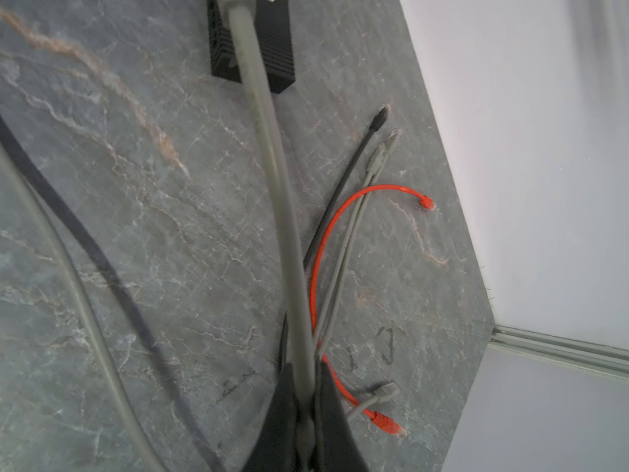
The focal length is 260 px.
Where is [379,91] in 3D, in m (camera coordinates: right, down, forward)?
(0.085, -0.180, 0.349)

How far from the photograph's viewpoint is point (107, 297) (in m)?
0.16

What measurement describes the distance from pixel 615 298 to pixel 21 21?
2.466 feet

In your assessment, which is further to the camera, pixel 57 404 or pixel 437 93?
pixel 437 93

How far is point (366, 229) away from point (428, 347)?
8.13 inches

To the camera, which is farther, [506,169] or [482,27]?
[506,169]

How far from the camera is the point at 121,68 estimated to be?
0.554 ft

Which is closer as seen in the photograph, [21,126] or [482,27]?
[21,126]

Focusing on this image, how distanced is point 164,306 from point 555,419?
625mm

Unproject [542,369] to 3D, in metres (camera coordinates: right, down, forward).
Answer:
(0.431, 0.237, 0.532)

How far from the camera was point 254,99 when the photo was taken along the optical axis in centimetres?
6.5

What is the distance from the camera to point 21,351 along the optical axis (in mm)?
138

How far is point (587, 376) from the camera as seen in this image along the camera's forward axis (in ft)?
1.63

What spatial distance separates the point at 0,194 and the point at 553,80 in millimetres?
566

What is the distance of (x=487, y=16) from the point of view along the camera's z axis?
0.37m

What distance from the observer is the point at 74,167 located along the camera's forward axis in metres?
0.15

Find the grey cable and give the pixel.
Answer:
(272, 163)

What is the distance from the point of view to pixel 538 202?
0.45m
